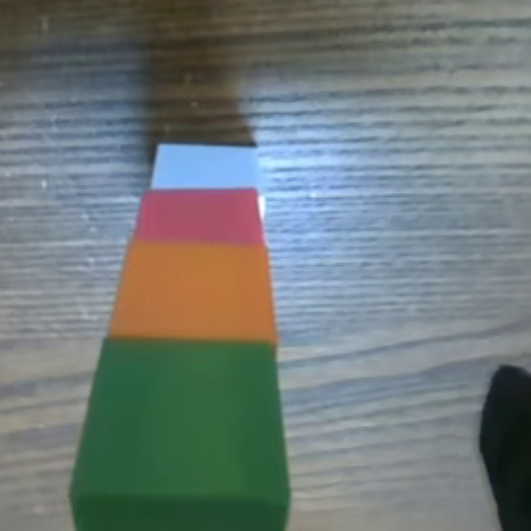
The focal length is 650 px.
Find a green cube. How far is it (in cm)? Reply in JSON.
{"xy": [180, 468], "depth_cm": 7.6}
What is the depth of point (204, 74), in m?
0.156
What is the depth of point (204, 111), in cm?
16.1
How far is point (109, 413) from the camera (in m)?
0.083
